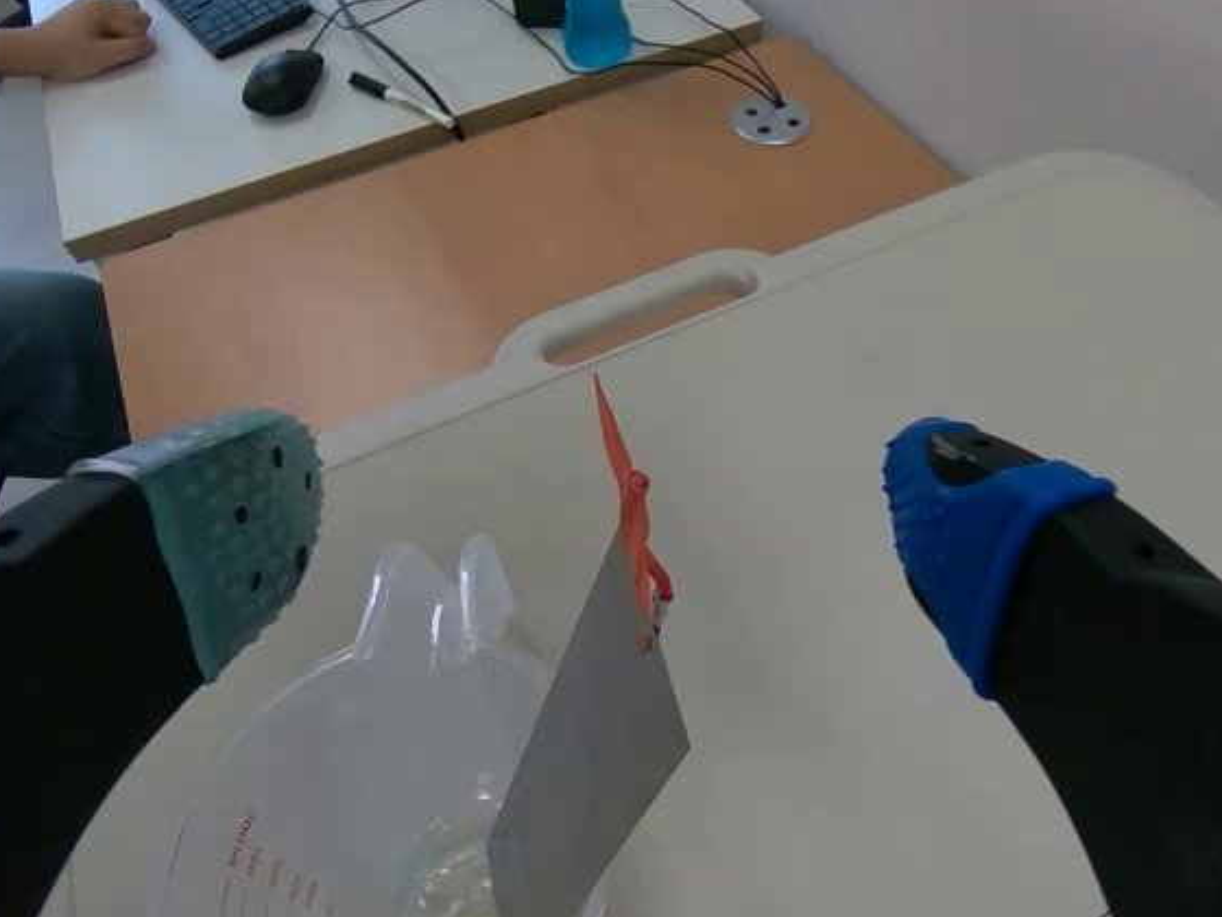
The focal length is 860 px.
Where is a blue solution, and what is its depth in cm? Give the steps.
Position in the image: (594, 22)
Endpoints: (566, 17), (625, 17)
Apparent span = 625 - 566 = 59 px
True span ~ 5.7 cm
Depth = focal length * true span / apparent span = 860 * 5.7 / 59 = 83.1 cm
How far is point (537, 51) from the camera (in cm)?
85.9
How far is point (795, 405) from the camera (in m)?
0.343
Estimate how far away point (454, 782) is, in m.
0.243
